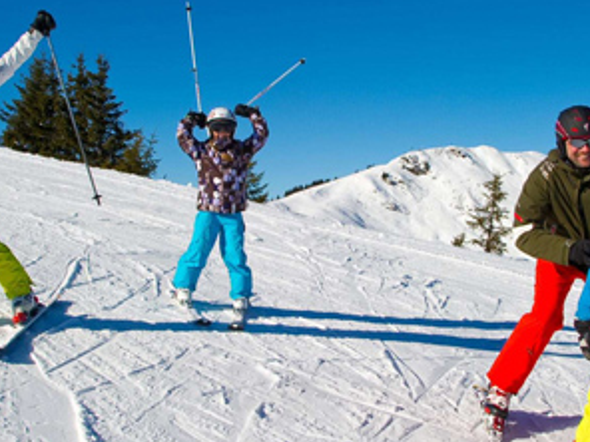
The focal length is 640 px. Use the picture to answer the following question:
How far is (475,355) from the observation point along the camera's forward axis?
5.61m

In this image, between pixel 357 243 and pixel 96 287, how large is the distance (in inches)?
194

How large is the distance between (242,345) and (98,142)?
31653mm

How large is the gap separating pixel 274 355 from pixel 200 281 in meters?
2.29

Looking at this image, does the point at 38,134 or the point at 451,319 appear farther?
the point at 38,134

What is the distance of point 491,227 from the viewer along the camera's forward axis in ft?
153

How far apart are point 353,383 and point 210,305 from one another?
2103 millimetres

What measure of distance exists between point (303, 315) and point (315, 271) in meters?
1.99

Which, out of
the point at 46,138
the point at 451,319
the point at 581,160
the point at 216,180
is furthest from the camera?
the point at 46,138

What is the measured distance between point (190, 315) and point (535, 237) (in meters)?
3.24

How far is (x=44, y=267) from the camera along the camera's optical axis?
6.87 meters

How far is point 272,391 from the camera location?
4333 millimetres

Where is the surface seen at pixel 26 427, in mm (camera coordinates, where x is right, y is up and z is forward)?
(-1407, -1096, 3449)

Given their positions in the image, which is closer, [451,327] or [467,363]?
[467,363]

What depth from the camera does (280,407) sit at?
4078mm

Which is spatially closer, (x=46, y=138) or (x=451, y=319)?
(x=451, y=319)

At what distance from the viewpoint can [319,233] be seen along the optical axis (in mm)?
10726

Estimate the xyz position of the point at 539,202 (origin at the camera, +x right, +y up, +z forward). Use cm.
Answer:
(152, 12, 391)

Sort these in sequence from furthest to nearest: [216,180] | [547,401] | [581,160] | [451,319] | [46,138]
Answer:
[46,138] > [451,319] > [216,180] > [547,401] > [581,160]

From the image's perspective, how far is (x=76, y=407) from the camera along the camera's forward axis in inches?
148

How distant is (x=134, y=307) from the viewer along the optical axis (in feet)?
19.4

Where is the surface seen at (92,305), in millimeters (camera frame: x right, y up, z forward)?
(-1778, -763, 5816)

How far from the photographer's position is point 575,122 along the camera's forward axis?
3834mm
